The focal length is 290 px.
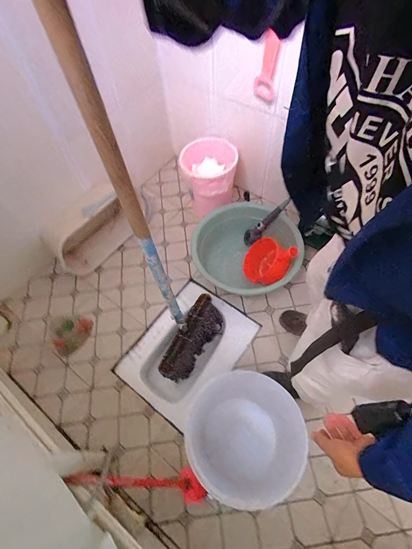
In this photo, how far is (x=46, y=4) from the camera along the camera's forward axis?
0.785 feet

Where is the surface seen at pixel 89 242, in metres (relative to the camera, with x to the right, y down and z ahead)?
(-0.567, -0.157, 1.401)

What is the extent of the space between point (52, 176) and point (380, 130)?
1.231 meters

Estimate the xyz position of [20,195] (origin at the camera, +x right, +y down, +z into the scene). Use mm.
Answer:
(-728, -311, 1124)

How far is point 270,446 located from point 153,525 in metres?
0.409

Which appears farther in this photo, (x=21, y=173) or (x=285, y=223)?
(x=285, y=223)

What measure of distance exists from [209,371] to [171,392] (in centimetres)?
16.5

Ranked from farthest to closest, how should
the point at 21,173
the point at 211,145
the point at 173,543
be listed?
the point at 211,145 → the point at 21,173 → the point at 173,543

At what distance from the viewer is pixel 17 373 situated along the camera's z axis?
106.3 cm

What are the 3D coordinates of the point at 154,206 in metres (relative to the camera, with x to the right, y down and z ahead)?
(-0.273, -0.358, 1.512)

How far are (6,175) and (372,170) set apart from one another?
1172mm

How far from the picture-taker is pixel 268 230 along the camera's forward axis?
4.424 ft

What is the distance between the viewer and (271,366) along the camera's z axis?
108.0 cm

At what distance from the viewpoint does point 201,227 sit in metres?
1.244

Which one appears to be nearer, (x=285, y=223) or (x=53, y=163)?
(x=53, y=163)

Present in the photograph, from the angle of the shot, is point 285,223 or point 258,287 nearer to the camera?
point 258,287

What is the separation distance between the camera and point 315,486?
35.35 inches

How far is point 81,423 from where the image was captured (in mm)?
982

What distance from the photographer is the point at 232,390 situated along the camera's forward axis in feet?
3.442

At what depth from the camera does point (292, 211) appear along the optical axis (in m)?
1.350

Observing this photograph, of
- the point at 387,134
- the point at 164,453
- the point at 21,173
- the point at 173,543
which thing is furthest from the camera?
the point at 21,173

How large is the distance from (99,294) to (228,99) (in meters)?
0.983

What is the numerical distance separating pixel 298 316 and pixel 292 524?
0.645 m
